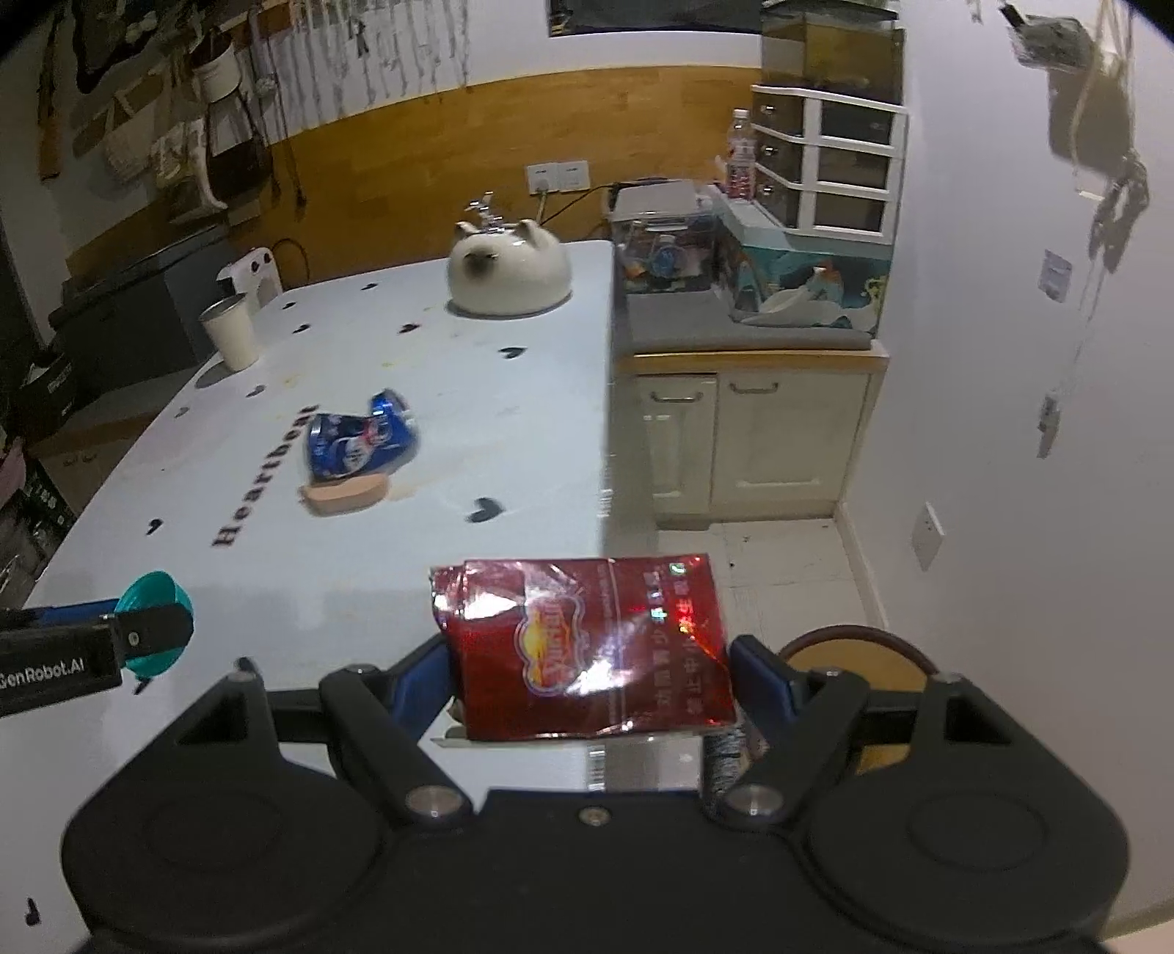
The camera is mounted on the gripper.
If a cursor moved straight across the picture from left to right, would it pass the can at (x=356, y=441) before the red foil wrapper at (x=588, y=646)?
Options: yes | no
yes
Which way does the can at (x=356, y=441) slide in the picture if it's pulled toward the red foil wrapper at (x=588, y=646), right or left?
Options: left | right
right
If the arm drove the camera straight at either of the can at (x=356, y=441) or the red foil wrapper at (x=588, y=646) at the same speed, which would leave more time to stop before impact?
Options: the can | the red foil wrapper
the can
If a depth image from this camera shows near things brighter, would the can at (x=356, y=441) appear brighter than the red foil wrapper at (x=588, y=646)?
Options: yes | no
no
